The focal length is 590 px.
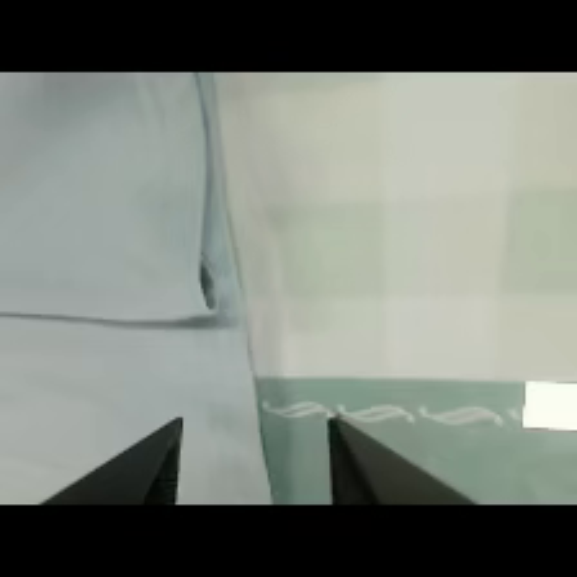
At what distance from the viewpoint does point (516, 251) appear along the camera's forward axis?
0.202m

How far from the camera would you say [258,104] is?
19.6cm

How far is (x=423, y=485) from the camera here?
0.141m

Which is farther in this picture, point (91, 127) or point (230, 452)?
point (230, 452)

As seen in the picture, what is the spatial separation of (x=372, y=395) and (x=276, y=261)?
0.078m

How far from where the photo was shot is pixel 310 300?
0.790 ft

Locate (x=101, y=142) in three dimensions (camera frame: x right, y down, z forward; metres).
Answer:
(-0.056, -0.067, 0.224)

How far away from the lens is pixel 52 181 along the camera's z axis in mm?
241

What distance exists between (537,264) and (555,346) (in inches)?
1.48

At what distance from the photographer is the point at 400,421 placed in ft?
0.879

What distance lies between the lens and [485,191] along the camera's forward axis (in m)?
0.193

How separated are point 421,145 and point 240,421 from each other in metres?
0.163

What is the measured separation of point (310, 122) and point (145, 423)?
190mm

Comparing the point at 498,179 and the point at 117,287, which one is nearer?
the point at 498,179

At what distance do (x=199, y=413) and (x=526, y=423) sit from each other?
0.152 metres

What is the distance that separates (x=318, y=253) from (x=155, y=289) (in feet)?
0.254

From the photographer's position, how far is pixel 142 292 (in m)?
0.264

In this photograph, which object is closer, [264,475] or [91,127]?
[91,127]

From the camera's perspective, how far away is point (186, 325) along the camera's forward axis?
269mm

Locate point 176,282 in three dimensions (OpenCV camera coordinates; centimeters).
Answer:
(-3.2, -1.7, 25.5)

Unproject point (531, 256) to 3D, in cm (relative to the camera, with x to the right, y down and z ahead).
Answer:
(9.6, -2.2, 20.2)
